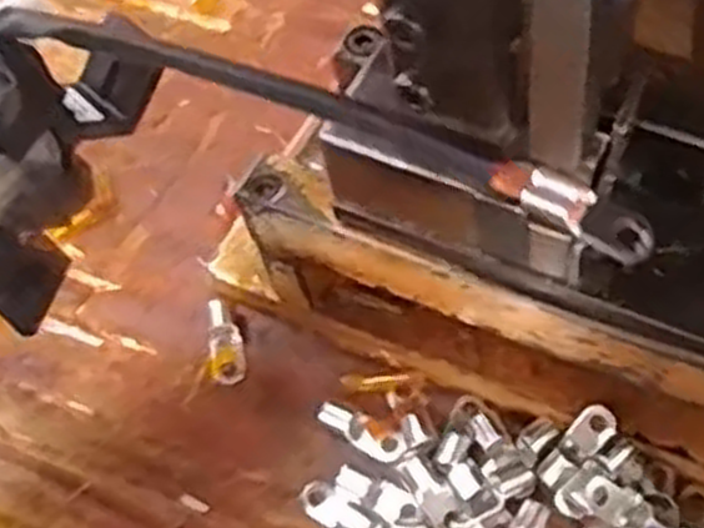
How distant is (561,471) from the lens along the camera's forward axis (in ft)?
1.122

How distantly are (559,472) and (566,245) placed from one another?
4.07 inches

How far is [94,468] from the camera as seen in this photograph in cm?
37.8

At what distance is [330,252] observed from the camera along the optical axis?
1.076 ft

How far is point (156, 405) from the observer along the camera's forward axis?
0.388 meters

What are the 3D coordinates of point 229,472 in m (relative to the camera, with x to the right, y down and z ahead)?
(-0.041, 0.073, 0.369)

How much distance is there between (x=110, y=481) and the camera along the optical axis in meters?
0.376

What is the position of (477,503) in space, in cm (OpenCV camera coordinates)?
(4.4, 8.1, 34.2)

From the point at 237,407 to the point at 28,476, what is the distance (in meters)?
0.076

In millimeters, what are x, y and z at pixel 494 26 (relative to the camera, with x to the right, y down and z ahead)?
(30, -49, 203)

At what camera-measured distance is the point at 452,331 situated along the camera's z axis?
14.39 inches

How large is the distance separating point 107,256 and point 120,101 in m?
0.132

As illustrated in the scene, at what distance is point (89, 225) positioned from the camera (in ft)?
1.427

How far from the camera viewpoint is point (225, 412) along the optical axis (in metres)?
0.383

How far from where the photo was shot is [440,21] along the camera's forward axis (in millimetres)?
205

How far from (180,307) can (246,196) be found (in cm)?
9.4
